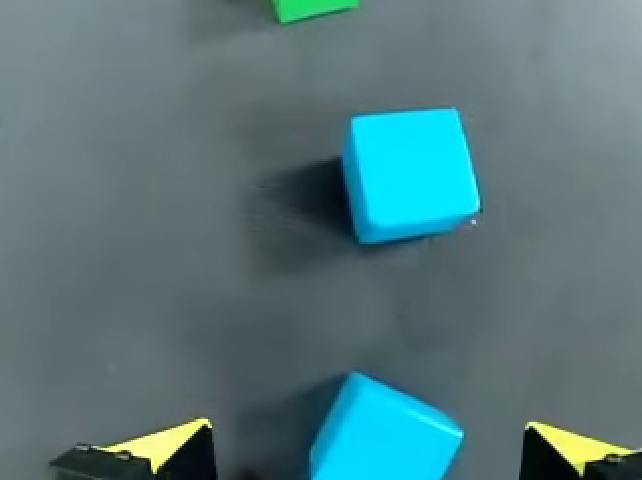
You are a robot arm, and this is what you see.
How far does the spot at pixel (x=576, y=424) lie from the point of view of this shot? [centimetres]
about 12.5 centimetres

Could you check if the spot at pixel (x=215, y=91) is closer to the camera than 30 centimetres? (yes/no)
yes

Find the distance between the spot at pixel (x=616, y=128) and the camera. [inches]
about 5.7 inches

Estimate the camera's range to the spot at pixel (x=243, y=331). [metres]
about 0.127 metres

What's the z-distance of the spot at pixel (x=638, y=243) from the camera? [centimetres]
about 13.6 centimetres

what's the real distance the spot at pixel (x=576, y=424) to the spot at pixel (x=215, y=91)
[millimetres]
about 177 millimetres

